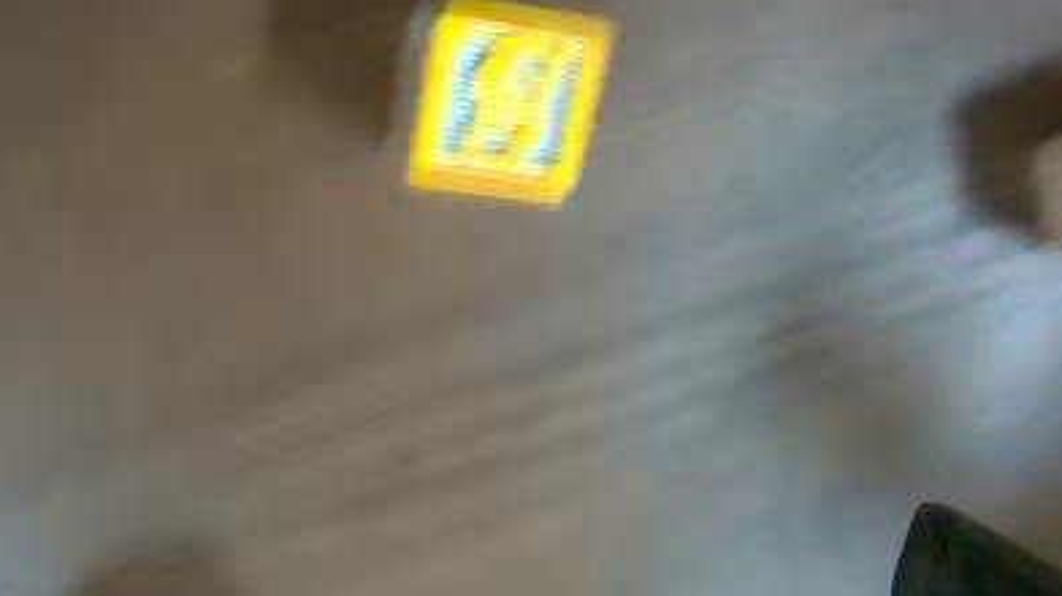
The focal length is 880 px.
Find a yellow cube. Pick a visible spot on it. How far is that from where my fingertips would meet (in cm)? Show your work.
Where the fingertips would meet: at (402, 577), depth ~ 9.5 cm
Yellow cube: at (513, 66), depth ~ 15.1 cm
Forward = object depth - fingertip depth = 15.1 - 9.5 = 5.6 cm
Right of the fingertips ~ 1.8 cm
Down from the fingertips ~ -6.8 cm
Total distance = sqrt(forward**2 + right**2 + down**2) = sqrt(5.6**2 + 1.8**2 + (-6.8)**2) = 9.0 cm
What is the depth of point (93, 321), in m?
0.18
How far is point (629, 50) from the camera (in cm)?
18.4
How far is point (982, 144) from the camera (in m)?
0.20
